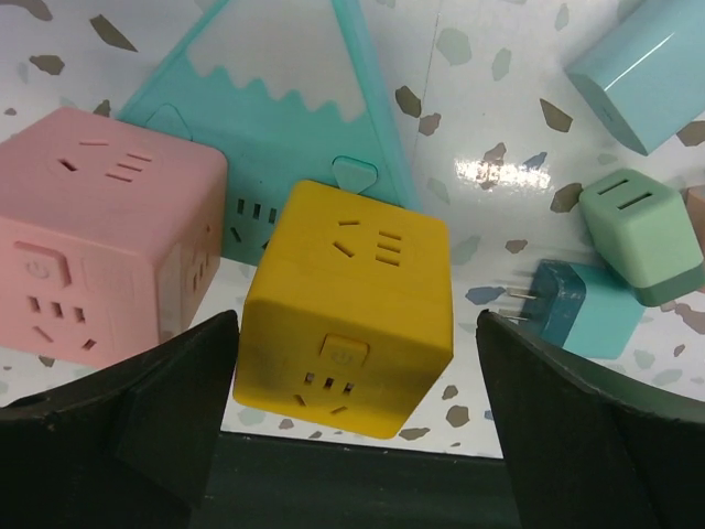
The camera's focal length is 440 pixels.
In the camera's image, would moving the pink cube near (105, 243) straight to the right head it toward the yellow cube near (347, 309)? yes
Which wording, closer to or farther from, turns 'the dark teal plug near (578, 309) is ___ the lens than the pink cube near (105, 243)' into a correct statement? farther from
If the image were wrongly displayed as its mirror image, which way would one look from the pink cube near (105, 243) to find the yellow cube near (347, 309), right or left? left
Were the two exactly the same model, which would appear tinier in this gripper's view, the dark teal plug near (578, 309) or the yellow cube near (347, 309)? the dark teal plug
